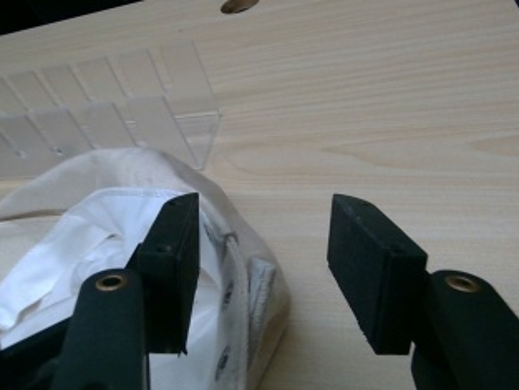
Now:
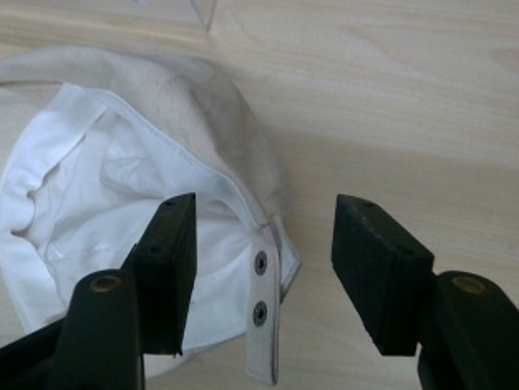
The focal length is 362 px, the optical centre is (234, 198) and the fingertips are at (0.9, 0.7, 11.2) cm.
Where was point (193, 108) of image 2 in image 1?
[162, 161]
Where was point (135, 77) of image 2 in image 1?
[114, 154]
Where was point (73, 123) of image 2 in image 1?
[64, 256]
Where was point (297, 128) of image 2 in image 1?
[292, 235]
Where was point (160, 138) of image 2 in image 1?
[139, 196]
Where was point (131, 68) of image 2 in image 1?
[110, 150]
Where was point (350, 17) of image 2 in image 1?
[328, 142]
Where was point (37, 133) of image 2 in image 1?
[27, 268]
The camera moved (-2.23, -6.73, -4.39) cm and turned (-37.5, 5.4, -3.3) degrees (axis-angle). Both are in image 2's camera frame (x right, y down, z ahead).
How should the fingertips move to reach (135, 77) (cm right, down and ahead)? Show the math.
Same point in image 1: (114, 154)
Lens distortion: small
Without the rotation = (114, 154) rotated by (37.5, -5.4, 3.3) degrees = (27, -182)
Shift in y = -182 - 77 = -259 px
Pixels from centre = -182 - 198 = -380 px
Depth = (focal length * move down - pixels from centre * move ahead) / shift = (362 * (-6.73) - (-380) * (-4.39)) / (-259) = (-2436.26 - 1668.2) / (-259) = -4104.46 / (-259) = 15.8 cm
Right of the camera = (x - centre x) * depth / focal length = (135 - 234) * 15.8 / 362 = -4.3 cm
Down from the camera = (y - centre y) * depth / focal length = (77 - 198) * 15.8 / 362 = -5.3 cm
Offset = (right, down, depth) - fingertips = (-4.3, -5.3, 15.8) - (0.9, 0.7, 11.2) = (-5.2, -6.0, 4.6) cm
Between the fingers? no
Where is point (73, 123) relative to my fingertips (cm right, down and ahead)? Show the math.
Same point in image 1: (64, 256)
Lens distortion: small
Without the rotation = (64, 256) rotated by (37.5, -5.4, 3.3) degrees = (-4, -16)
Shift in y = -16 - 123 = -139 px
Pixels from centre = -16 - 198 = -214 px
Depth = (focal length * move down - pixels from centre * move ahead) / shift = (362 * (-6.73) - (-214) * (-4.39)) / (-139) = (-2436.26 - 939.46) / (-139) = -3375.72 / (-139) = 24.3 cm
Right of the camera = (x - centre x) * depth / focal length = (73 - 234) * 24.3 / 362 = -10.8 cm
Down from the camera = (y - centre y) * depth / focal length = (123 - 198) * 24.3 / 362 = -5.0 cm
Offset = (right, down, depth) - fingertips = (-10.8, -5.0, 24.3) - (0.9, 0.7, 11.2) = (-11.7, -5.7, 13.1) cm
Between the fingers? no
